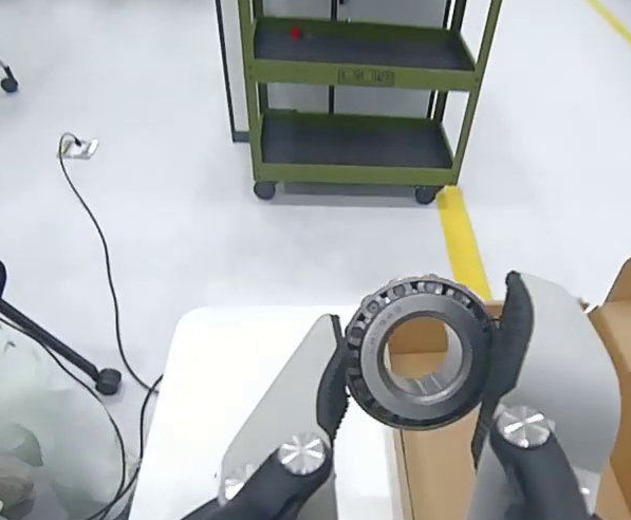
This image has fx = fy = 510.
The distance between the lens and the point at [479, 71] is 1.4 m.
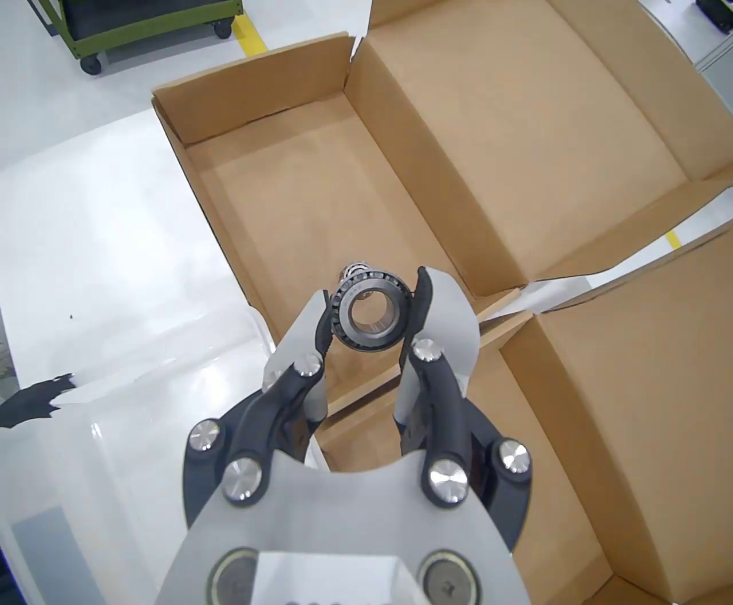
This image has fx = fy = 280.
The distance between the lens and the point at [398, 198] is 0.3 m.
